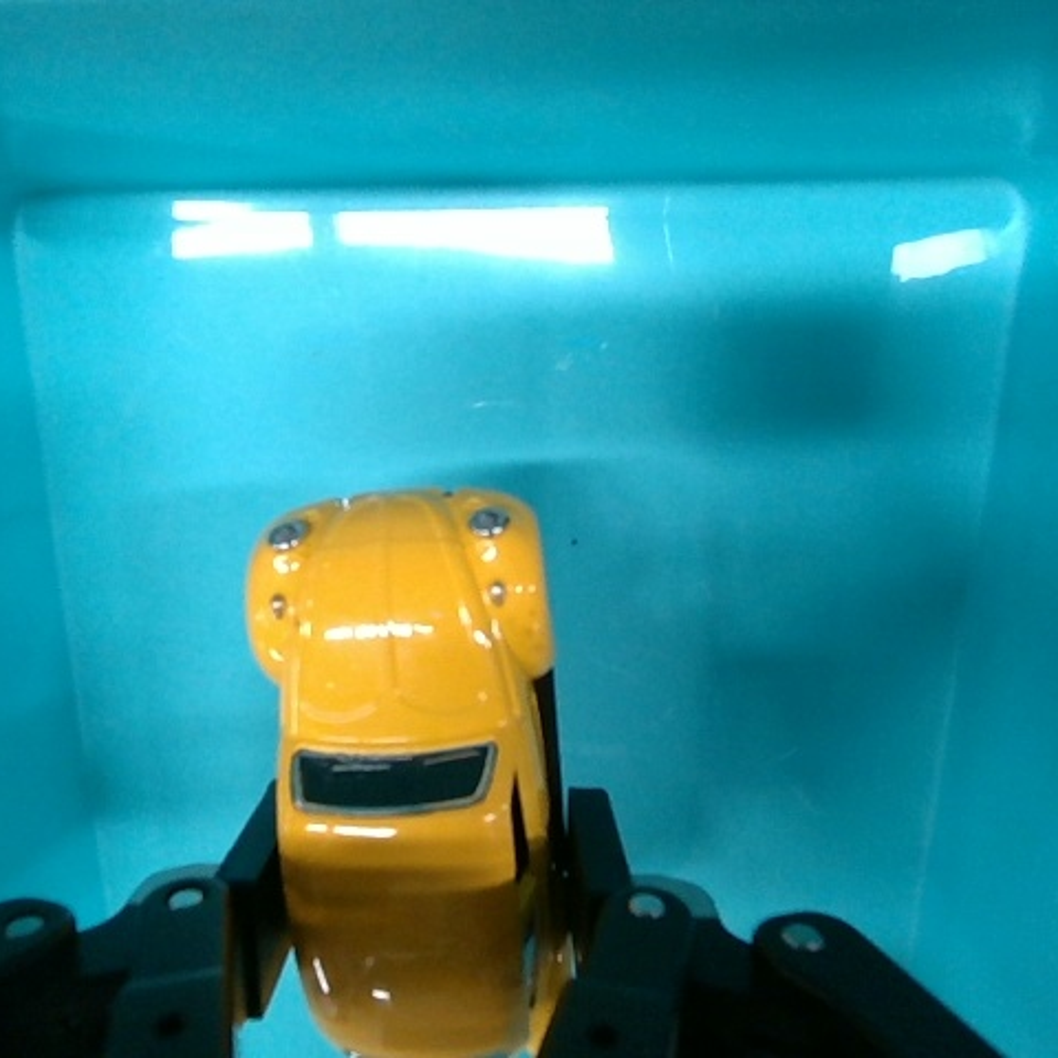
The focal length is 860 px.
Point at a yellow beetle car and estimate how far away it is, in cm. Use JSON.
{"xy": [393, 605], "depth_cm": 12.3}
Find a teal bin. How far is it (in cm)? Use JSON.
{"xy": [801, 296], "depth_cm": 17.9}
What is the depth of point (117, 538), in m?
0.212
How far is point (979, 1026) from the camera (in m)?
0.192
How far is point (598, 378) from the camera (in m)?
0.190
